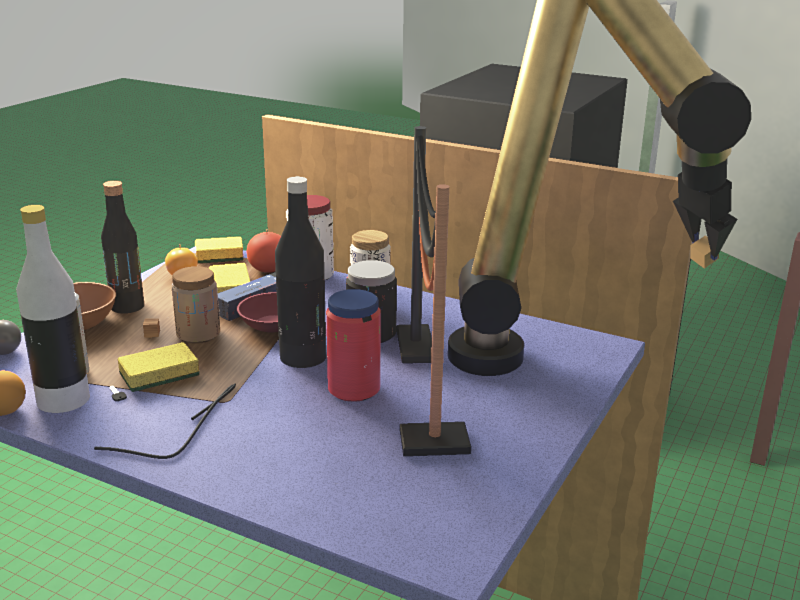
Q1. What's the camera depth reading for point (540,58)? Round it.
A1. 1.3 m

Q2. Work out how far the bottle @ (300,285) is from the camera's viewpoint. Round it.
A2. 1.4 m

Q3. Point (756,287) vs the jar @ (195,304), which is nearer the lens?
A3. the jar @ (195,304)

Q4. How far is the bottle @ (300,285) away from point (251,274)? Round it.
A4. 0.4 m

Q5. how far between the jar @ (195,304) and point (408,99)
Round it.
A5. 5.4 m

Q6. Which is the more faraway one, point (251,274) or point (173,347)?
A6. point (251,274)

